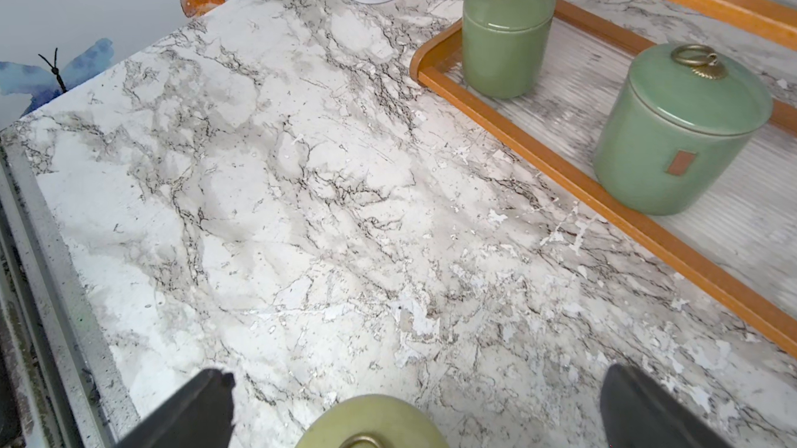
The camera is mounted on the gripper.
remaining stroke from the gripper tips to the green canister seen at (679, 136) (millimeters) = 155
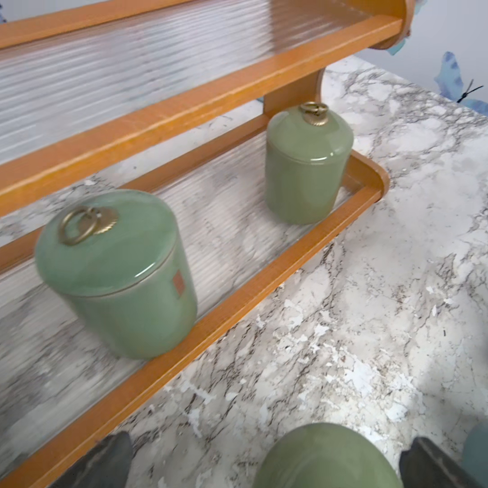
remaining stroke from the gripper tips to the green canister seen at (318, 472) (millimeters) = 23
